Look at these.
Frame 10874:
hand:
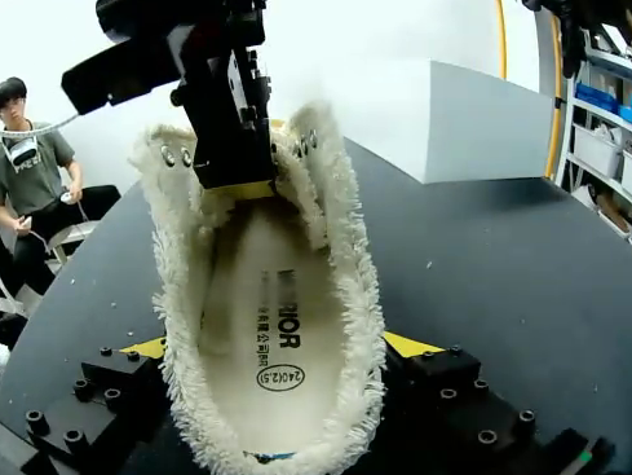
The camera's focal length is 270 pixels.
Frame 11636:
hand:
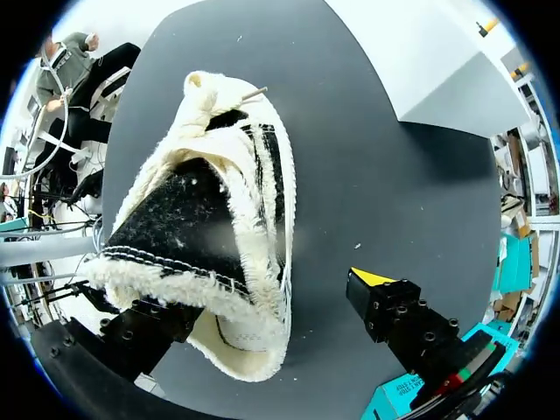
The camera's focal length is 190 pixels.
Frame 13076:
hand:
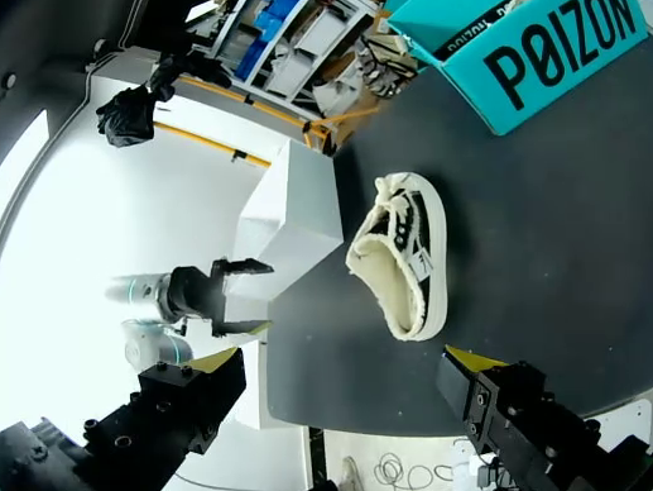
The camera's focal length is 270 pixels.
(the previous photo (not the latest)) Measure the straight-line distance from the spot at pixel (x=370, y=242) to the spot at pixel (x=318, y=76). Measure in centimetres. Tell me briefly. They're about 18.3 centimeters apart.
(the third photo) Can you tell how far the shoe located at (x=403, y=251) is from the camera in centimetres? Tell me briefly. Approximately 31.2 centimeters.
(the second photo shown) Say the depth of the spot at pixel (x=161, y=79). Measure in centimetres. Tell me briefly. Approximately 16.5 centimeters.
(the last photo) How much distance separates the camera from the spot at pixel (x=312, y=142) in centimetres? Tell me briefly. Somewhere near 233.0 centimeters.
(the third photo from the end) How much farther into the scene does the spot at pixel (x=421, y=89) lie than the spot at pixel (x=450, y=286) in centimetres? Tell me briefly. 8.9 centimeters.
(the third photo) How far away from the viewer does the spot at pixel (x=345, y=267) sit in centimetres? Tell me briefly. Depth: 54.5 centimeters.
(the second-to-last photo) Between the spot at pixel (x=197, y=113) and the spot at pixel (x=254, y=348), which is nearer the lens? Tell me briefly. The nearer one is the spot at pixel (x=197, y=113).
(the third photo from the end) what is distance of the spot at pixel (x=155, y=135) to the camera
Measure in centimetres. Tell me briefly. The spot at pixel (x=155, y=135) sits about 10.0 centimeters away.
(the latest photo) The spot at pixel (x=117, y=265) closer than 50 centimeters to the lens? No
